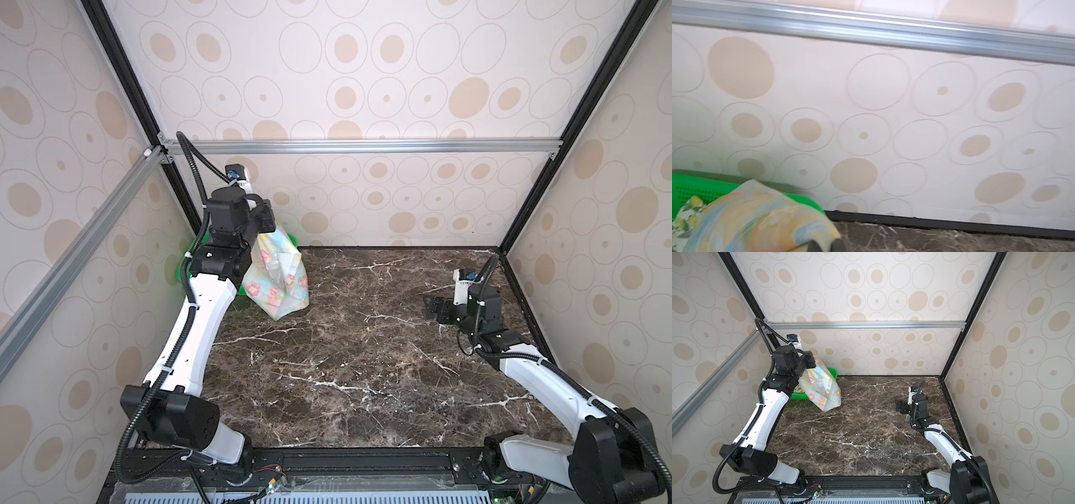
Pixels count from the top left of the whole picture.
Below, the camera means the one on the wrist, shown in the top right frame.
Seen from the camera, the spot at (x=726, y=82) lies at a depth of thirty-seven centimetres.
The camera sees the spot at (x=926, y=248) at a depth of fifty-nine centimetres.
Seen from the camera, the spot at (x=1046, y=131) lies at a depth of fifty-four centimetres.
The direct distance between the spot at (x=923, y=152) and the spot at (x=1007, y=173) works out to twenty centimetres.
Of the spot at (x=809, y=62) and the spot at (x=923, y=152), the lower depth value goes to the spot at (x=809, y=62).
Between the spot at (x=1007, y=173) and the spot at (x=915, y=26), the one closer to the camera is the spot at (x=915, y=26).
